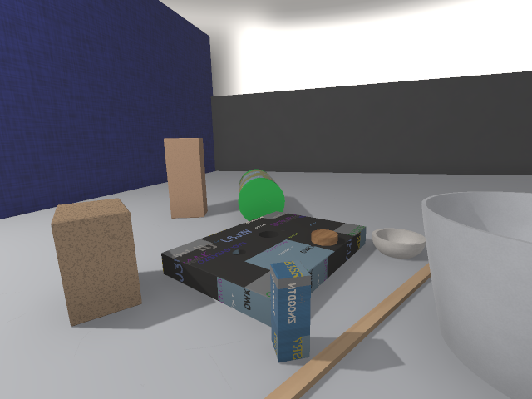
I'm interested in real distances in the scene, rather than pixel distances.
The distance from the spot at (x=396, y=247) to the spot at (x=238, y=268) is 16.4 cm.
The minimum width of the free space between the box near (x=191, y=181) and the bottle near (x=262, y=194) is 5.8 cm.
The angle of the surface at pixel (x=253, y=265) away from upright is 90 deg.
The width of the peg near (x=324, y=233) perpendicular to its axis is 2.6 cm.
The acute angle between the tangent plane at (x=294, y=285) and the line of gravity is 0 deg.
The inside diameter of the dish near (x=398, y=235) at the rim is 4.5 cm.
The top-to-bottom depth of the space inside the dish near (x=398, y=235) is 1.5 cm.
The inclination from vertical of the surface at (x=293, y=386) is 90 deg.
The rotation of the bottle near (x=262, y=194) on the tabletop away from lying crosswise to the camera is 85 deg.
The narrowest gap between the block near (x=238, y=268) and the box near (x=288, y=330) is 1.1 cm.
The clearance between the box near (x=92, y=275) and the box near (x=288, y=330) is 10.9 cm.
